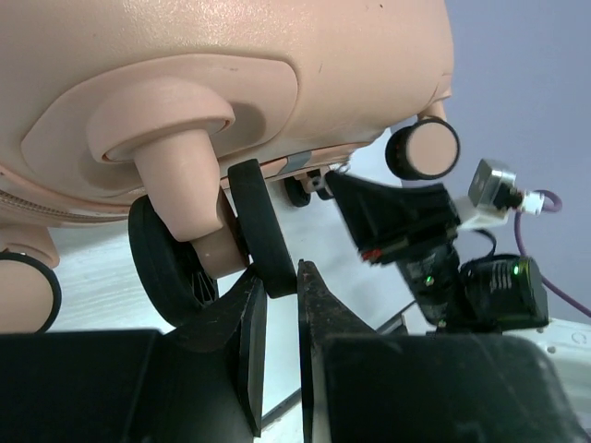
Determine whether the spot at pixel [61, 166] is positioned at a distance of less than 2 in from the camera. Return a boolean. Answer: false
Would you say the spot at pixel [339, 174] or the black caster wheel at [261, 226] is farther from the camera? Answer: the spot at pixel [339, 174]
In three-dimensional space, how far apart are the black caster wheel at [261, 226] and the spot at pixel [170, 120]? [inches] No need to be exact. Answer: 2 in
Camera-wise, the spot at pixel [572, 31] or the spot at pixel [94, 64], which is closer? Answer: the spot at pixel [94, 64]
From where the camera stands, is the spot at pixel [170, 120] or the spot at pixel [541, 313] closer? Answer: the spot at pixel [170, 120]
